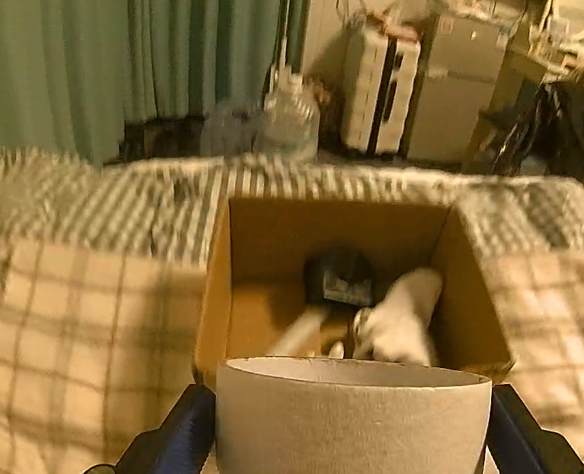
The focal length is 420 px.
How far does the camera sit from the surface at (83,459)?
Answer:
Roughly 27.5cm.
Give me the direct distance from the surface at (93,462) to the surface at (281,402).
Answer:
Close to 28.9cm.
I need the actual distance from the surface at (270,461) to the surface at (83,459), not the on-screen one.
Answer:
Looks like 28.5cm.
